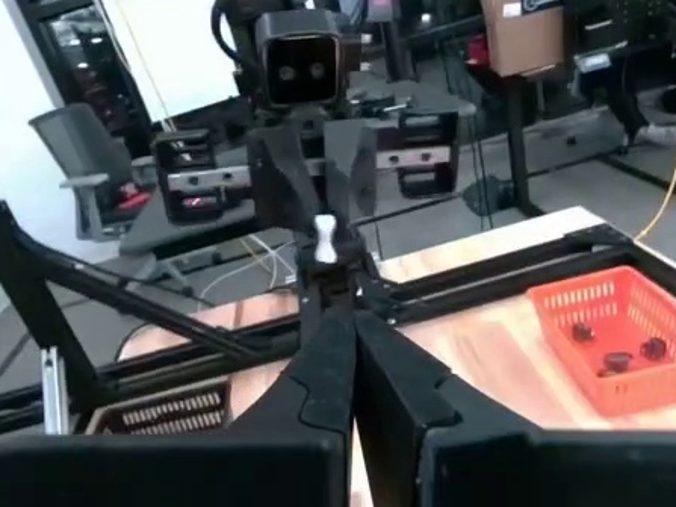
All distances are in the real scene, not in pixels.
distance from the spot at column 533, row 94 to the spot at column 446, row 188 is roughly 3.7 m
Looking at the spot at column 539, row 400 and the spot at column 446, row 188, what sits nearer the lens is the spot at column 446, row 188.
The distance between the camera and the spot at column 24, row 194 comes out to 2.9 m.
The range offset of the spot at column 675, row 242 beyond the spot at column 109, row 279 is 1.5 m.
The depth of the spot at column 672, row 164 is 2.7 m.
